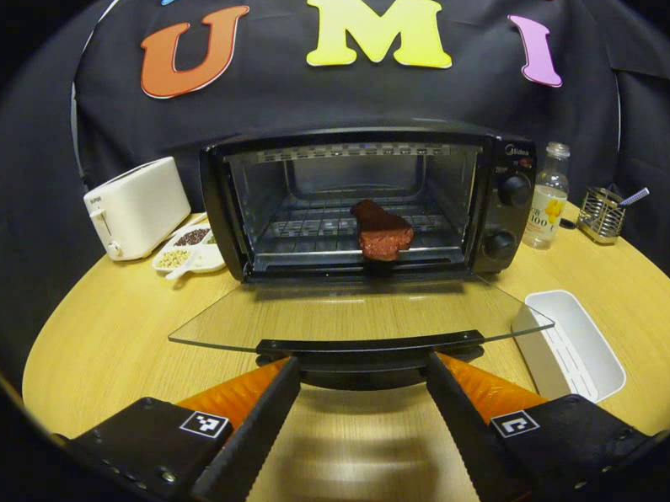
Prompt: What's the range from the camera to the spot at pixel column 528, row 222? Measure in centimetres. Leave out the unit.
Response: 34.0

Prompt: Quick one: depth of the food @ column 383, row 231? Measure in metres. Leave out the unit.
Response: 0.295

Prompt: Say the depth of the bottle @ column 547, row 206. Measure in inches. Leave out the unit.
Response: 11.8

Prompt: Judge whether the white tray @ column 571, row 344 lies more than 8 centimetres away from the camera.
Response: Yes

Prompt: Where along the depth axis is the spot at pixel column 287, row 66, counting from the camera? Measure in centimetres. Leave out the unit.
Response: 48.0

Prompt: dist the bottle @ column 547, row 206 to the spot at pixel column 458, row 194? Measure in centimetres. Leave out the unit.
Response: 16.9

